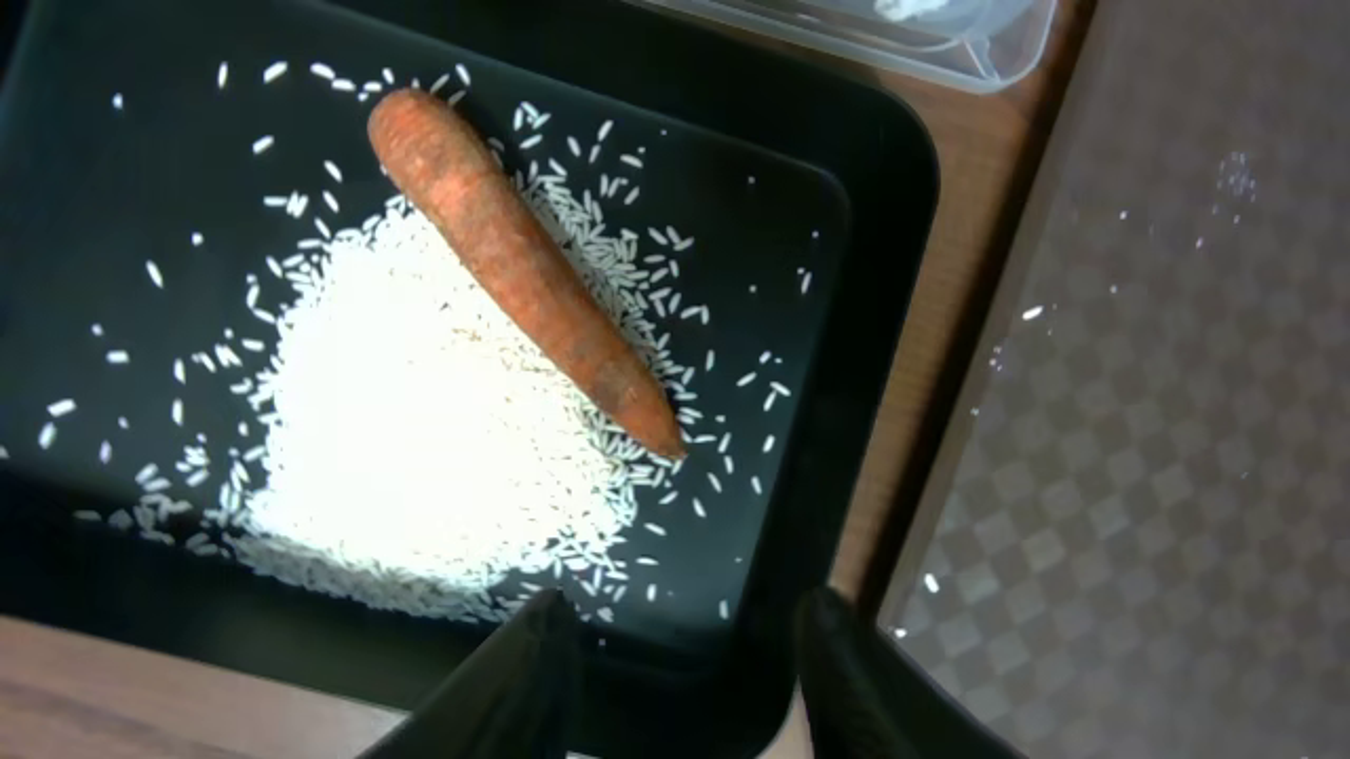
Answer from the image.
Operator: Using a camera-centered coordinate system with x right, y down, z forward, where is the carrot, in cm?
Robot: (-6.3, -5.7, 17.4)
